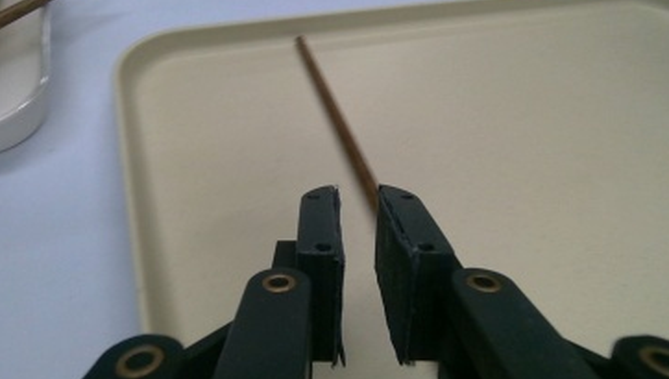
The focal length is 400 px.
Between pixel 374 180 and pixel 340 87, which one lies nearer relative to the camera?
pixel 374 180

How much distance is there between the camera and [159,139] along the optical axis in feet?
0.53

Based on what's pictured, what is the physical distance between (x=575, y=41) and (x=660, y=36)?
0.07 metres

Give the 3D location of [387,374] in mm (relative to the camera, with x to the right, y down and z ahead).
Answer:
(15, 55, 118)

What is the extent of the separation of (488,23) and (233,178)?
0.659ft

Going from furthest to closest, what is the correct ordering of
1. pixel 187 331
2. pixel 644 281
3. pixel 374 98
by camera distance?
pixel 374 98 → pixel 644 281 → pixel 187 331

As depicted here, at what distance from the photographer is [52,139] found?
159 mm

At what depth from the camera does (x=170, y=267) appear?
12.8 cm

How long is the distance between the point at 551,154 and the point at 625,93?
0.272 feet

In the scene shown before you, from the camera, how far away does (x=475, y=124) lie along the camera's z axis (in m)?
0.20

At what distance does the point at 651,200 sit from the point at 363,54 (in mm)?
151

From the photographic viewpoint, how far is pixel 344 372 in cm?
11.7

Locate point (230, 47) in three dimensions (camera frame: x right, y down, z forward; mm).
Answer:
(-54, -74, 206)

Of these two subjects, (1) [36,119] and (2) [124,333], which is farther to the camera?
(1) [36,119]

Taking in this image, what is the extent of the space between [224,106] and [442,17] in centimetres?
15.1

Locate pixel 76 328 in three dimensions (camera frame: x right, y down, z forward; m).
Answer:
(-0.078, 0.042, 0.116)

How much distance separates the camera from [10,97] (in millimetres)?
167

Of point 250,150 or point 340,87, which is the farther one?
point 340,87

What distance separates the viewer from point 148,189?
14.5 centimetres

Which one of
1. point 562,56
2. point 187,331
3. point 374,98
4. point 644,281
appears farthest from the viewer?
point 562,56

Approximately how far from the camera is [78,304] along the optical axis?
0.394 ft

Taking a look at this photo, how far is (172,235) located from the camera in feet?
0.44

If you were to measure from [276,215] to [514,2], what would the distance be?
0.737 feet
